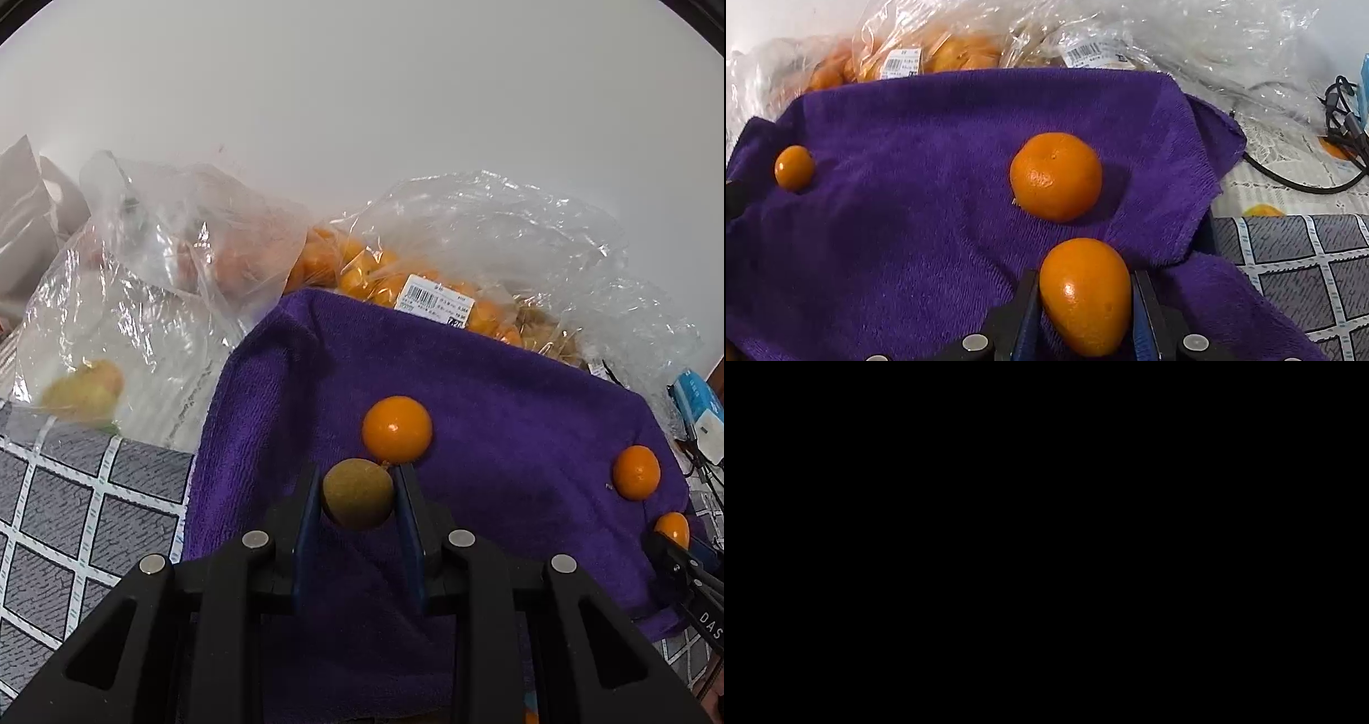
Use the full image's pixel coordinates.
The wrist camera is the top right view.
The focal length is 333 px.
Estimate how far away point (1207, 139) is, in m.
0.193
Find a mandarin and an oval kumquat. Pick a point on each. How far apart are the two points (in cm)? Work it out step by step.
Mandarin: at (1056, 175), depth: about 13.8 cm
Oval kumquat: at (1086, 297), depth: about 9.8 cm
Gap across the image: about 4.1 cm
Depth gap = 13.8 - 9.8 = 4.0 cm
Distance = sqrt(gap across the image^2 + depth gap^2) = sqrt(4.1^2 + 4.0^2) = 5.7 cm
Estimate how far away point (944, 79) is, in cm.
20.7
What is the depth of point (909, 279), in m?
0.135
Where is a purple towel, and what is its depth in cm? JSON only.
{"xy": [907, 174], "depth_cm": 18.3}
